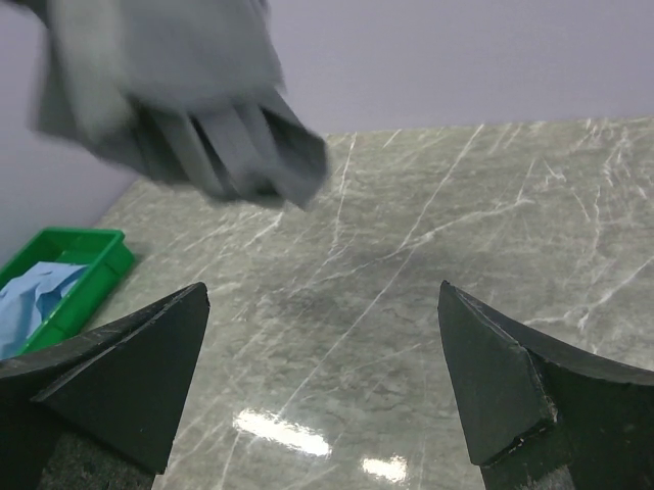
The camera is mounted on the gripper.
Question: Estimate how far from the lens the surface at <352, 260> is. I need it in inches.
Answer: Roughly 22.9 in

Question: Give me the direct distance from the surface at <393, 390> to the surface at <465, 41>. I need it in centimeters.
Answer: Roughly 52.1 cm

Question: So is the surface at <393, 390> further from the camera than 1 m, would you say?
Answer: No

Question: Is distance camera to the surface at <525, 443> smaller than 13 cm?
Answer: Yes

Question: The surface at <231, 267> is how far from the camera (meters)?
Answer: Roughly 0.648 m

